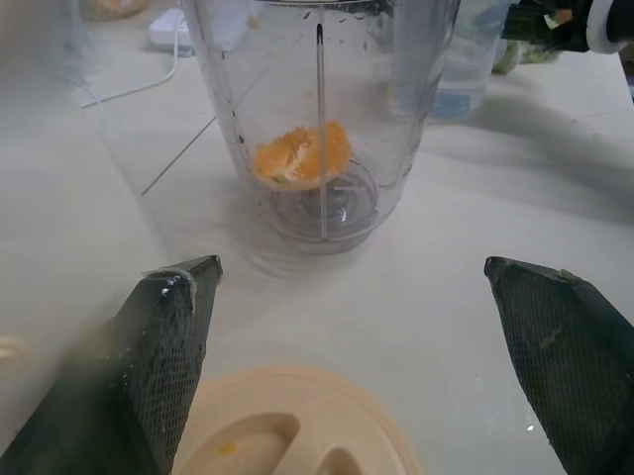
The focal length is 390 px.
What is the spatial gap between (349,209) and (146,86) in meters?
0.30

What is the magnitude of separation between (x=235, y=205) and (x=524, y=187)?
0.722 feet

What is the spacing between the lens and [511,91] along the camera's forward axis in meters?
0.39

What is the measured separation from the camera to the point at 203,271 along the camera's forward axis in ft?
0.29

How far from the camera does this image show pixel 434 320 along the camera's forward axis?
0.22 m

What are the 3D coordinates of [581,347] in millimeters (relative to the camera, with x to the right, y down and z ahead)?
(46, 19, 65)

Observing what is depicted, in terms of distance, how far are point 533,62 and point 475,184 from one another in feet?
0.79

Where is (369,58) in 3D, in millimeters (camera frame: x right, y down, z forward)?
(20, -66, 144)

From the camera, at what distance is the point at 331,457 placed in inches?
6.26

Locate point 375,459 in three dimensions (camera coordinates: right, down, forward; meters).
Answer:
(0.025, 0.092, 0.157)

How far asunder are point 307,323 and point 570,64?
431mm

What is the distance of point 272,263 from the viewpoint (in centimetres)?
25.5

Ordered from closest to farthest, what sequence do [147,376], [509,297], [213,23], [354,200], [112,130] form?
[147,376] → [509,297] → [213,23] → [354,200] → [112,130]

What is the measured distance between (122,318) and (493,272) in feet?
0.27

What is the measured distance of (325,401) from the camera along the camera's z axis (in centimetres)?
17.5

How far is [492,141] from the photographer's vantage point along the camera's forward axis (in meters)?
0.34

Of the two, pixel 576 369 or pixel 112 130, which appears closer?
pixel 576 369

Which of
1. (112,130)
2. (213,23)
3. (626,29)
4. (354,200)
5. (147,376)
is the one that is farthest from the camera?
(112,130)

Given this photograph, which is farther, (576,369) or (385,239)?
(385,239)

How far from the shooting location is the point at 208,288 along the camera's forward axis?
0.296ft

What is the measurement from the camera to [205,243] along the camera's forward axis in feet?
0.88

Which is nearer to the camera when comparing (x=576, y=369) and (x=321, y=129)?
(x=576, y=369)

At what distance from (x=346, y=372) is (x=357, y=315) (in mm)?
36
